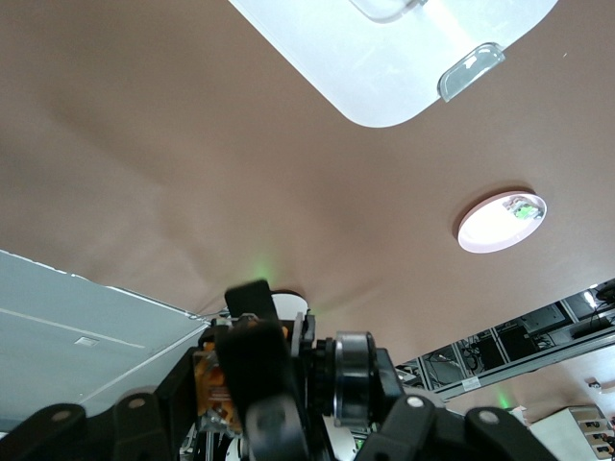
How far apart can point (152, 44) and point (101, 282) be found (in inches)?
21.42

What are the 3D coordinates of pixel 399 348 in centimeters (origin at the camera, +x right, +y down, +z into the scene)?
(30.4, 38.9, 127.3)

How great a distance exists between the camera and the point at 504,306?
3.758 ft

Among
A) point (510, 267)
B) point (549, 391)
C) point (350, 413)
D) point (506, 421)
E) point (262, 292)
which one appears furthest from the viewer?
point (549, 391)

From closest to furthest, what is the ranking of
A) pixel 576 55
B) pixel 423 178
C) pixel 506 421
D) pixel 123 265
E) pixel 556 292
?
pixel 506 421
pixel 576 55
pixel 423 178
pixel 123 265
pixel 556 292

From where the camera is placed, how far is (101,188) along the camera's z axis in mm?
606

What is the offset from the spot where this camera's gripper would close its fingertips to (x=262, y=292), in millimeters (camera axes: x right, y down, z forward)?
(-23, -22, 96)

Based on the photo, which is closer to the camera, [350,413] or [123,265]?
[350,413]

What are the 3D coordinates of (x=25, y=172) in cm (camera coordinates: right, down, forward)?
(-43.6, -9.5, 56.4)

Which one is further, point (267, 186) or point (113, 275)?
point (113, 275)

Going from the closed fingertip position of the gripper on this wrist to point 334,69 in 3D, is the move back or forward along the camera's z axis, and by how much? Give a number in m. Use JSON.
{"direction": "forward", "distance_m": 0.183}

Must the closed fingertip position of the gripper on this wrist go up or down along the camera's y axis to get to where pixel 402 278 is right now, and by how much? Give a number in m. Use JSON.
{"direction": "down", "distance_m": 0.047}

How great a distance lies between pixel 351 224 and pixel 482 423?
0.658 metres

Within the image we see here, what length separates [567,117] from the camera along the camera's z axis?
0.616 m

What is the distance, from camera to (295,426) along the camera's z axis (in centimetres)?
11.1

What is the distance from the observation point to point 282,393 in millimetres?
117

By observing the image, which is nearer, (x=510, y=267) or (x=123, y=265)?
(x=123, y=265)

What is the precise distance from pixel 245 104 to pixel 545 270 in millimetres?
914

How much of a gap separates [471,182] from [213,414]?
688 mm

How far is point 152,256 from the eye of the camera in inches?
29.66

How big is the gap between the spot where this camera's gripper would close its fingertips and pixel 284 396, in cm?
4.9

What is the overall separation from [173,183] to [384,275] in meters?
0.538

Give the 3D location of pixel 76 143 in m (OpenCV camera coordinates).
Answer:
(-0.342, -0.133, 0.539)

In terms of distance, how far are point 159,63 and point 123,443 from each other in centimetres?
48.7

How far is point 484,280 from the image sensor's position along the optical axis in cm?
100.1

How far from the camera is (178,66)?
47.7 centimetres

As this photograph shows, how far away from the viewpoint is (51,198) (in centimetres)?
60.8
